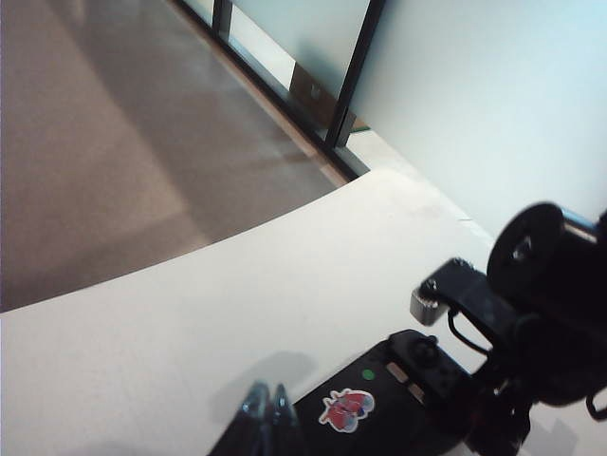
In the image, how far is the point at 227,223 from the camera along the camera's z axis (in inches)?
60.02

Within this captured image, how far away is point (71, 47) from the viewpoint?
205.5 centimetres

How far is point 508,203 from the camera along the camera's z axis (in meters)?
1.331

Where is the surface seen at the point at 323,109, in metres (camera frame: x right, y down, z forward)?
(0.057, -0.547, 1.975)

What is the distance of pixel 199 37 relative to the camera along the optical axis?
246.0 centimetres

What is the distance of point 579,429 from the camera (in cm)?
42.5

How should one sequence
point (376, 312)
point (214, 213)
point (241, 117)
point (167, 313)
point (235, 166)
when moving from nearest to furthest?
point (167, 313) < point (376, 312) < point (214, 213) < point (235, 166) < point (241, 117)

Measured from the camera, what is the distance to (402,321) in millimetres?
465

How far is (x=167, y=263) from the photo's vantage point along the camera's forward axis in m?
0.441

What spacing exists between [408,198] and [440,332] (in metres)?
0.222

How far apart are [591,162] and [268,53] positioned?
63.93 inches

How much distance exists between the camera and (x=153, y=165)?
1639mm

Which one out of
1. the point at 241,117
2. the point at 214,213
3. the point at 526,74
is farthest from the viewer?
the point at 241,117

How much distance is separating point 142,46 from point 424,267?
221.7 cm

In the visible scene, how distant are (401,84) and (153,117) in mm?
1048

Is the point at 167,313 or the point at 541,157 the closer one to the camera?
the point at 167,313

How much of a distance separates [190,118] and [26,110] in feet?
2.027

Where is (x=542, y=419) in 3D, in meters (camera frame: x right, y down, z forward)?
(0.226, 0.186, 0.423)

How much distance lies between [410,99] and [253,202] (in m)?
0.679

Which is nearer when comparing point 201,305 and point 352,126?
point 201,305

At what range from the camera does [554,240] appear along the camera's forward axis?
0.241 m

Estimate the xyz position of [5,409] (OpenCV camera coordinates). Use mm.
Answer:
(-226, 133, 316)

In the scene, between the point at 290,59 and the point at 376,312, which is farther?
the point at 290,59
